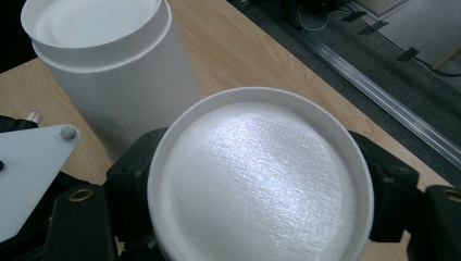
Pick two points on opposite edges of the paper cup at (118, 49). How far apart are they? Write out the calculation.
Physical size: about 6.4 cm
Edge pixels: (62, 86), (172, 16)
Size in the image = sqrt((172 - 62)^2 + (86 - 16)^2) = 130 px
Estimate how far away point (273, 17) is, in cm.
144.0
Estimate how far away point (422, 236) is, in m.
0.064
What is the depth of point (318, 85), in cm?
39.0
